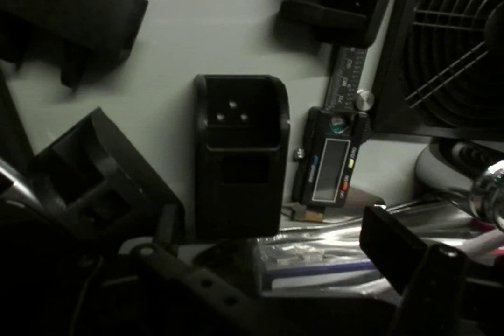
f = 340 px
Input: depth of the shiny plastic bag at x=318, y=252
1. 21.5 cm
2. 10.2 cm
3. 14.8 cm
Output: 1
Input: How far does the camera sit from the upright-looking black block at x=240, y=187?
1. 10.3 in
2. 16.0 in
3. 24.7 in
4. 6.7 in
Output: 4
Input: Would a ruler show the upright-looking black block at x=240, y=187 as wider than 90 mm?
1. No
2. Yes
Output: 1
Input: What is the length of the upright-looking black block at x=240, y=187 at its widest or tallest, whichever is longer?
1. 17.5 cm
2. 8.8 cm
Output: 2
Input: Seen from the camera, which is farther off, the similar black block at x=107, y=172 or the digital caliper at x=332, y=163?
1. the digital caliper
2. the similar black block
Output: 1
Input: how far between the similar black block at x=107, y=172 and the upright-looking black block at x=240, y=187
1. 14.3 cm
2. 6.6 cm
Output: 2
